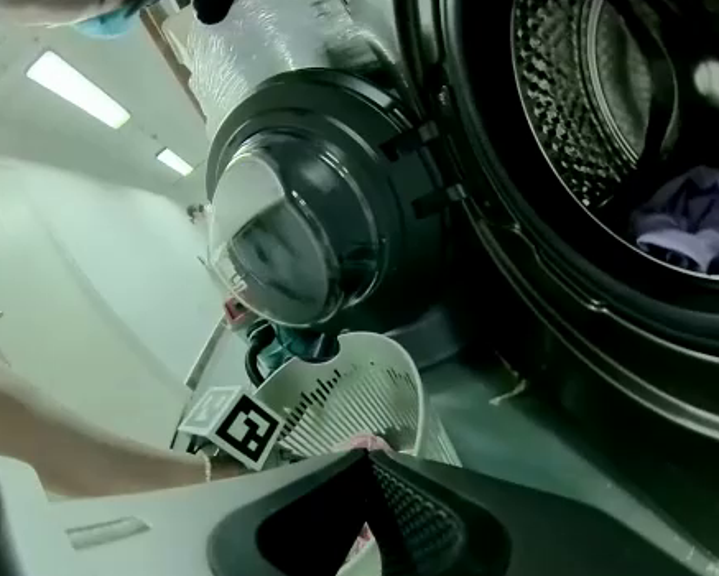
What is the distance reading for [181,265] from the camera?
8.375 feet

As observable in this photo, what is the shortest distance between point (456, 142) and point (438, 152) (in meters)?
0.025

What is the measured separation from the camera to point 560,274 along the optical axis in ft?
0.777

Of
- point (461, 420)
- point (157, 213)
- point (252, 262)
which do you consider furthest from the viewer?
point (157, 213)

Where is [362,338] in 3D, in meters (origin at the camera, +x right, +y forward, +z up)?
(0.005, 0.381, -0.078)

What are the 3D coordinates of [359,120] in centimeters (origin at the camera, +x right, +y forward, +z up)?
(-0.2, 28.5, 20.5)

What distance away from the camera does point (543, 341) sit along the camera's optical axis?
0.303m

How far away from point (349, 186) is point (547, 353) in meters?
0.368

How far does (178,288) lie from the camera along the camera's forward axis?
2.226 meters

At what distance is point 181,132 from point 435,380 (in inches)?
153.81

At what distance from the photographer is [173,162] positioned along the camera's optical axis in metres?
2.694

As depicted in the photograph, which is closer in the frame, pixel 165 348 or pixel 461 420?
pixel 461 420

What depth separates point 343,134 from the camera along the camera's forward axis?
29.8cm

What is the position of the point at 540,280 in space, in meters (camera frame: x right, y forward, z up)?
(0.224, 0.269, 0.017)

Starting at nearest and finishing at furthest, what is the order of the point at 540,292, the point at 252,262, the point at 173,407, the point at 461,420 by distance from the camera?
the point at 540,292 → the point at 252,262 → the point at 461,420 → the point at 173,407

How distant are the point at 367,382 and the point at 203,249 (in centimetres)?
391.1

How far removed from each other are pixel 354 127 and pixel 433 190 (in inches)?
4.87

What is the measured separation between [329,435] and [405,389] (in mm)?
212

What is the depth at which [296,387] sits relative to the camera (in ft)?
1.415

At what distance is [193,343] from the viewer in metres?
1.917

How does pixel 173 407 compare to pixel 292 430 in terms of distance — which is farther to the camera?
pixel 173 407

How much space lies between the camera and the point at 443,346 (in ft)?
1.766
